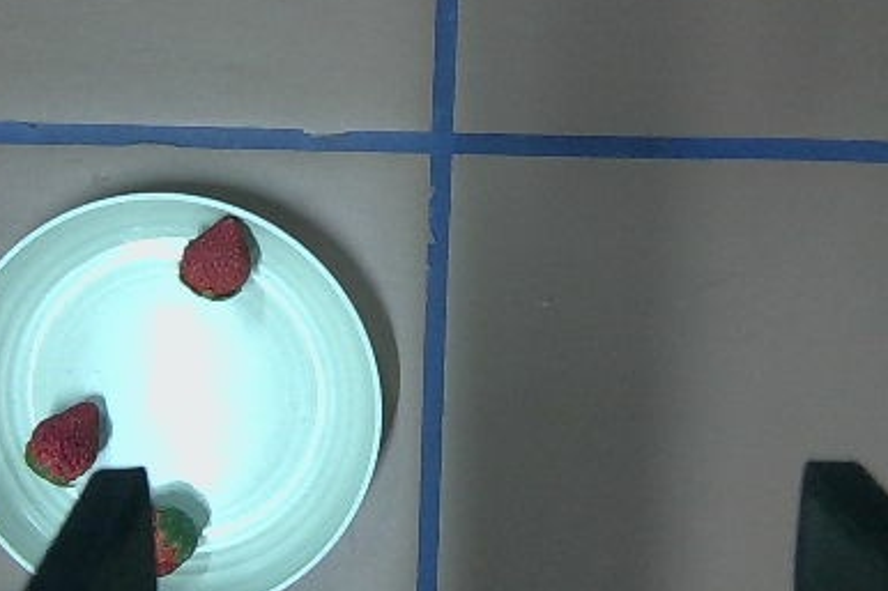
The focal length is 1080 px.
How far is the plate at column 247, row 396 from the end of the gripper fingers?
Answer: I'd put it at 35.2 centimetres.
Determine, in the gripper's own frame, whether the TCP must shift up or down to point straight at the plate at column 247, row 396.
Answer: Go down.
